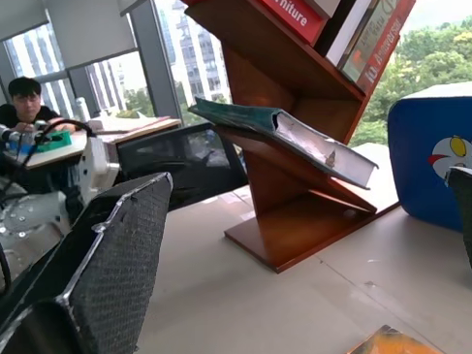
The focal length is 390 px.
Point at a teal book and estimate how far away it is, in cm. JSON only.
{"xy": [328, 154], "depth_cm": 39.5}
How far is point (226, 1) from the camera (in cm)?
41.3
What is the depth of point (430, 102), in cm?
42.5
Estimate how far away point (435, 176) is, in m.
0.46
